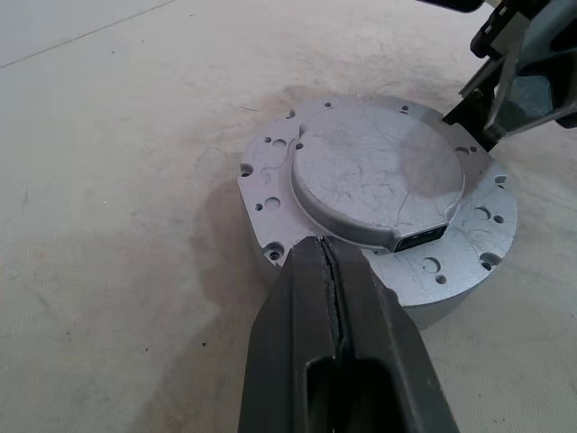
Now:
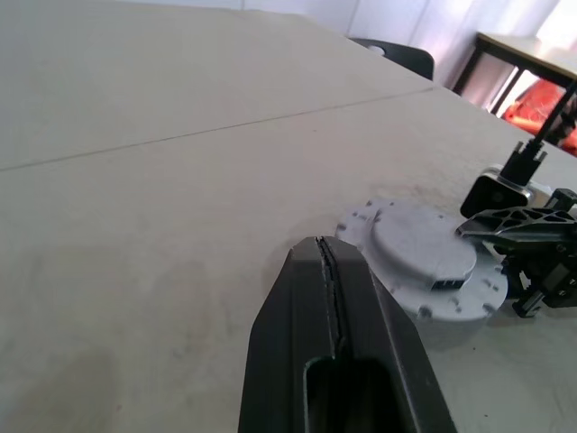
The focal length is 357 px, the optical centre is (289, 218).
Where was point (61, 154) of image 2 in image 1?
out of view
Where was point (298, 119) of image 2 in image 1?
[90, 43]
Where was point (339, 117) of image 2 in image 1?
[162, 20]
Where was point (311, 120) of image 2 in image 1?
[113, 38]
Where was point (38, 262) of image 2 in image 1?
out of view
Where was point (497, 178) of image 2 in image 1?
moved
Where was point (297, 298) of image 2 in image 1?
on the gripper
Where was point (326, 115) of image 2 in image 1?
[141, 24]
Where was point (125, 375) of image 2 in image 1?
out of view
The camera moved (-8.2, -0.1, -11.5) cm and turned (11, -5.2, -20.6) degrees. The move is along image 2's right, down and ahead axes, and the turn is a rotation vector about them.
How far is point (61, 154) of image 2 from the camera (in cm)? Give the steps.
In image 1: out of view, so can't triangulate
Depth by eye ≈ 25.1 cm
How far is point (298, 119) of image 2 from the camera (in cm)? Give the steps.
In image 1: (90, 43)
Lens distortion: small
Without the rotation = (90, 43) rotated by (-11, 5.2, 20.6) degrees = (197, 80)
Shift in x = 197 - 298 = -101 px
Pixels from centre = 197 - 289 = -92 px
Depth = (focal length * move right - pixels from centre * move ahead) / shift = (357 * (-8.2) - (-92) * (-11.5)) / (-101) = (-2927.4 - 1058) / (-101) = -3985.4 / (-101) = 39.5 cm
